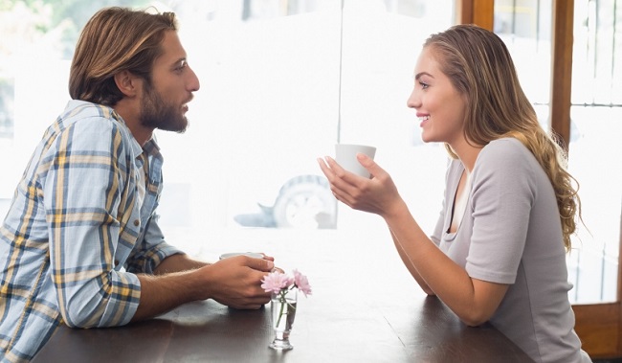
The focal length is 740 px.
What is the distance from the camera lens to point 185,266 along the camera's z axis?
1.81 meters

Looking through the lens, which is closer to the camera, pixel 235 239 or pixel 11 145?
pixel 235 239

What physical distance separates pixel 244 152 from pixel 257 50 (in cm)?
73

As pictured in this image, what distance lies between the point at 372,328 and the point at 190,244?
3.40 feet

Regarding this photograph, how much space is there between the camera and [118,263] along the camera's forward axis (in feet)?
5.21

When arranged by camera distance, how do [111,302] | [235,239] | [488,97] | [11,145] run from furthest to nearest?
[11,145], [235,239], [488,97], [111,302]

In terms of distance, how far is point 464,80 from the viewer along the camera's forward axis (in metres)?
1.69

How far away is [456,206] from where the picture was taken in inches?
73.1

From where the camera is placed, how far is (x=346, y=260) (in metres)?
2.10

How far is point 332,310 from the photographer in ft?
4.89

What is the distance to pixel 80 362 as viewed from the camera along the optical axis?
113 centimetres

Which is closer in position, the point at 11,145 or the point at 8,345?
the point at 8,345

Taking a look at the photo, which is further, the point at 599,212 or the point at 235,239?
the point at 599,212

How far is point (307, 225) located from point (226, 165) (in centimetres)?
74

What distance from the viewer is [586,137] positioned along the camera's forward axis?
3.47m

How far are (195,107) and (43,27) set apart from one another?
1178mm

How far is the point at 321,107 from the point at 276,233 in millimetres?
2720

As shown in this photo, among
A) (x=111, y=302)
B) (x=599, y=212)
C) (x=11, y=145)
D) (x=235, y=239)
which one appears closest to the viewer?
(x=111, y=302)

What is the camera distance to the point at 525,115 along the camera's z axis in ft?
5.58

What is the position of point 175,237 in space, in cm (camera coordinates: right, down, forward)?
(-45, 18, 245)

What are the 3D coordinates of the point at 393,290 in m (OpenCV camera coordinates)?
(0.19, 0.25, 1.72)

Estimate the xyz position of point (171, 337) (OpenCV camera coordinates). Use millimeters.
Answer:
(-239, 268, 1275)

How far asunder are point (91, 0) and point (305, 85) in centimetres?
163
